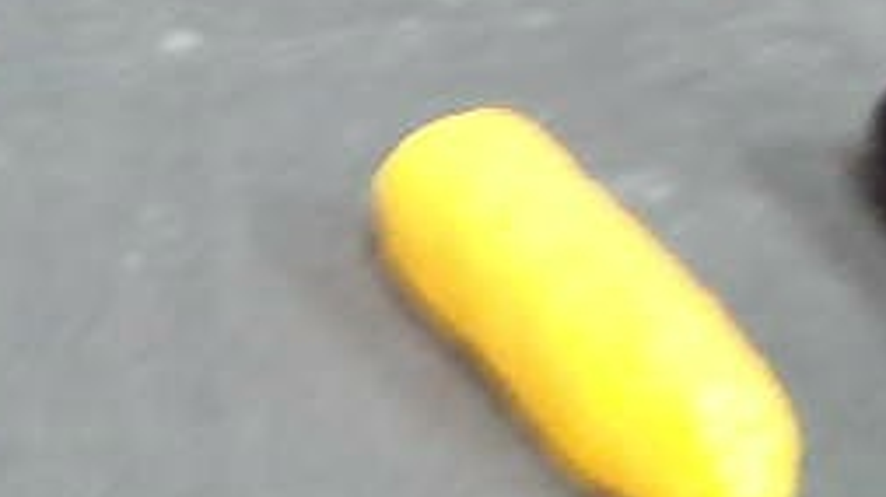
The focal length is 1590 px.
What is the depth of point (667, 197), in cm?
43.4
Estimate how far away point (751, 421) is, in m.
0.303
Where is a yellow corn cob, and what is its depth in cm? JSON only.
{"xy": [534, 267], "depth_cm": 33.6}
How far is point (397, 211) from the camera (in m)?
0.373
